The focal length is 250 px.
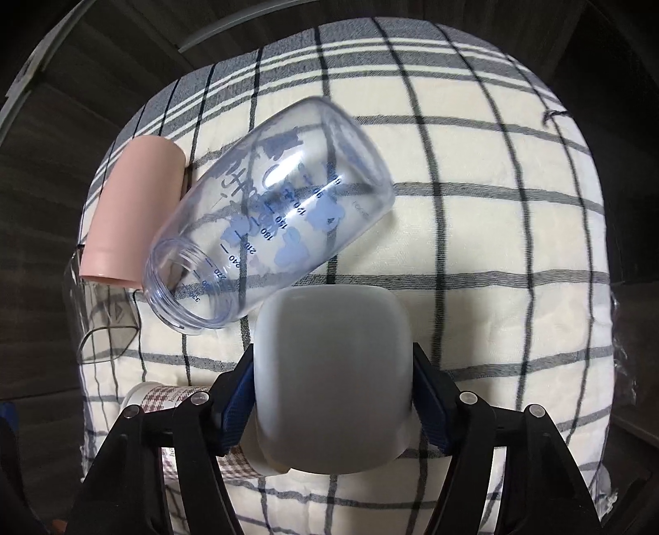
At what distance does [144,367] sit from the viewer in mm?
168

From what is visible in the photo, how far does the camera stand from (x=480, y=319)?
12.2 centimetres

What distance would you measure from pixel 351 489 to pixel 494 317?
0.466ft

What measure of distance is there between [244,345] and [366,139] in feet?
0.437

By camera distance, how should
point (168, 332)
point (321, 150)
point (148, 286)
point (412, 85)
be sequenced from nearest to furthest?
point (321, 150) → point (148, 286) → point (412, 85) → point (168, 332)

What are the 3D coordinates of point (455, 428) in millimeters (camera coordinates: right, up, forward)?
(37, -44, 61)

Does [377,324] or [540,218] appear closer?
[377,324]

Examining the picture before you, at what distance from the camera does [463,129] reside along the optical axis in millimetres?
130

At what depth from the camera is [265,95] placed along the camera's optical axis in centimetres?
16.3

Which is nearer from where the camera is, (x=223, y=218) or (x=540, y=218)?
(x=223, y=218)

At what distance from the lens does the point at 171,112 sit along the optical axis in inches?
7.56

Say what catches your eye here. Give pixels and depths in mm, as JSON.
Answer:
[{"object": "white cup", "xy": [332, 371], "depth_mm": 77}, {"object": "cloth", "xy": [494, 231], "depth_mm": 123}]

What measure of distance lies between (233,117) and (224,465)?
0.243 meters

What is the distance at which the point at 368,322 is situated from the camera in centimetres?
8.0

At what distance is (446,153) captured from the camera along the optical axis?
13.2 centimetres

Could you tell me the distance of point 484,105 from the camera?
0.414 ft

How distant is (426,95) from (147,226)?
20.9cm

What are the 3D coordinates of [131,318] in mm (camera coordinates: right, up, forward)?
(-182, -32, 173)
